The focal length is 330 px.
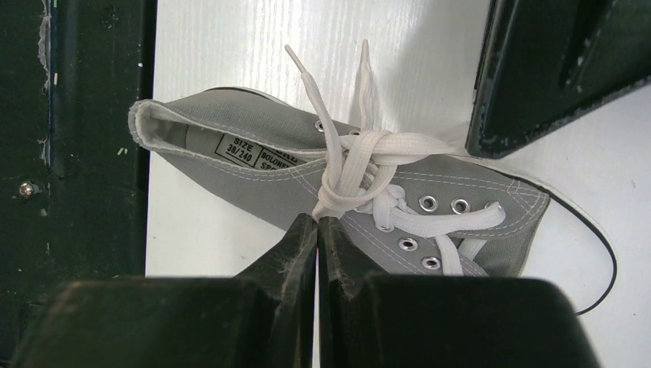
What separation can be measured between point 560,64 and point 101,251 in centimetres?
27.5

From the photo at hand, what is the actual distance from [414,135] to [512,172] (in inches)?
3.87

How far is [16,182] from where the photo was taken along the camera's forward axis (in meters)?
0.23

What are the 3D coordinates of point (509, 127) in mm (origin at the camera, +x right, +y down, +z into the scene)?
(64, -19, 112)

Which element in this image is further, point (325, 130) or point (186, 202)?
point (186, 202)

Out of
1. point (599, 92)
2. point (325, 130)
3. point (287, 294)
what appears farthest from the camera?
point (325, 130)

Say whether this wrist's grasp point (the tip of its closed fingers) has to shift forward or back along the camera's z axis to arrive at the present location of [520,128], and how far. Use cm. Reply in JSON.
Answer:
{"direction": "back", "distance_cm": 3.8}

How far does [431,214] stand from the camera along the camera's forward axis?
167 mm

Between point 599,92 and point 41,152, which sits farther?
point 41,152

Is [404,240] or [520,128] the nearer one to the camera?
[520,128]

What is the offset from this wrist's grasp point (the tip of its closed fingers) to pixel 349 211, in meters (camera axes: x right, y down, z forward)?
(0.015, -0.004, 0.006)

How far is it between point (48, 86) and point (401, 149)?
23.3 centimetres

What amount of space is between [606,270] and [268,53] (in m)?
0.25

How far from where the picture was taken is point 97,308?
1.25 inches

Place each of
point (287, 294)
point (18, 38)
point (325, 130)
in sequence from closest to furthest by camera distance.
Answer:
1. point (287, 294)
2. point (325, 130)
3. point (18, 38)

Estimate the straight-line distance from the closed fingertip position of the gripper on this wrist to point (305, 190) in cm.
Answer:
1.8

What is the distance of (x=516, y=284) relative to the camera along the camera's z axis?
34 mm

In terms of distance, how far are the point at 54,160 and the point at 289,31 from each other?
18.1 cm

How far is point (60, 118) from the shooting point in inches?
8.68

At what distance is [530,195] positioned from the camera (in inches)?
6.54

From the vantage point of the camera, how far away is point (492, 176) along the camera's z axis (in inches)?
6.61

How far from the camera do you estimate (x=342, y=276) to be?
0.08 metres

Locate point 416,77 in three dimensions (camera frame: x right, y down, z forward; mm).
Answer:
(57, -64, 200)

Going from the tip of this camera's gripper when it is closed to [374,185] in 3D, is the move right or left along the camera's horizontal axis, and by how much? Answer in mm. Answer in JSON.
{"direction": "right", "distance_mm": 24}

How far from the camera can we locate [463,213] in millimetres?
155

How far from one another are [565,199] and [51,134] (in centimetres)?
32.3

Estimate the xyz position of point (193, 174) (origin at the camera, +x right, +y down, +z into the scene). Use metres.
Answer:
(-0.065, -0.004, 0.166)
